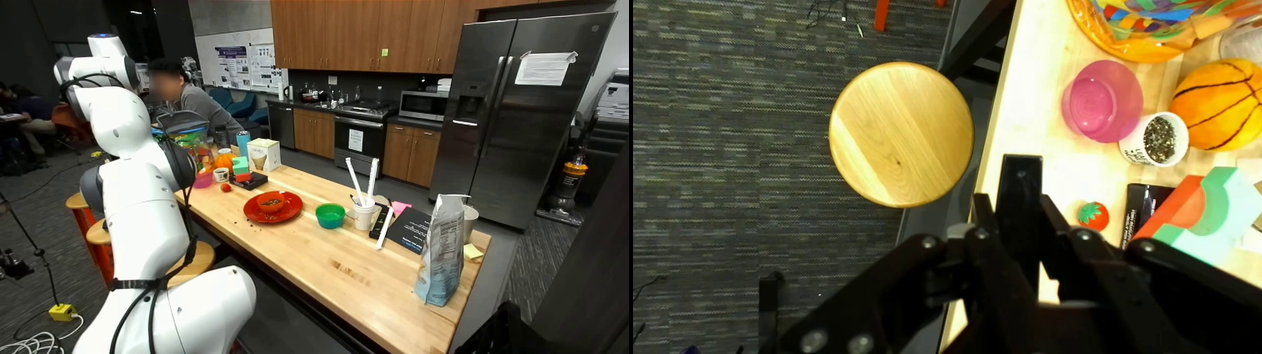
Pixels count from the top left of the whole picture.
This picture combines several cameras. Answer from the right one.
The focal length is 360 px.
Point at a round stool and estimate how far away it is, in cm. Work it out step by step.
Pixel: (900, 135)
Opposite edges: (901, 62), (901, 208)
Size in the image = 208 - 62 = 146 px
Physical size ≈ 33.8 cm
Distance from the camera = focal length * physical size / size in the image = 360 * 33.8 / 146 = 83.3 cm
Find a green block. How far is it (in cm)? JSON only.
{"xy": [1220, 211], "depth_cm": 50.2}
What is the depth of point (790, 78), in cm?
144.3
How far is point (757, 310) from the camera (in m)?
1.433
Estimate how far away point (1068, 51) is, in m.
0.561
